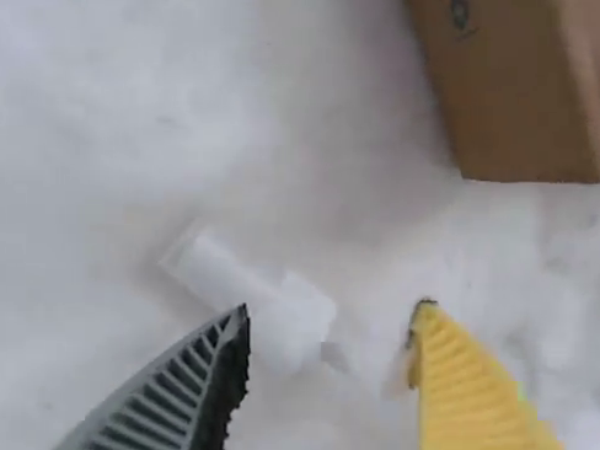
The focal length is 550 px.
The image puts pixel x=283, y=443 at a depth of 15.2 centimetres.
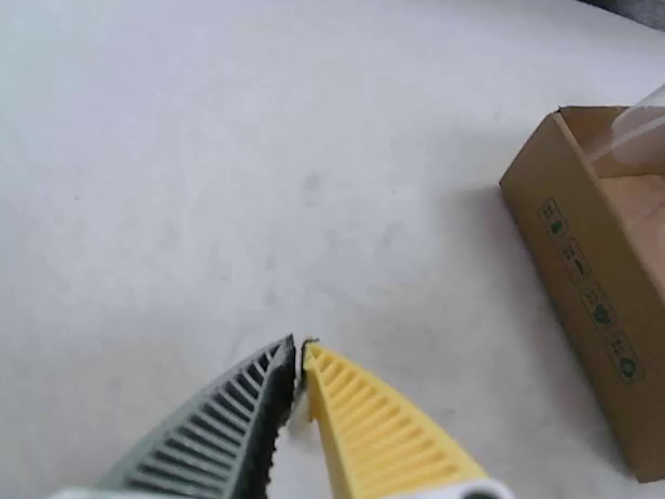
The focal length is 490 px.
The image puts pixel x=478, y=91 at a depth of 29.3 centimetres.
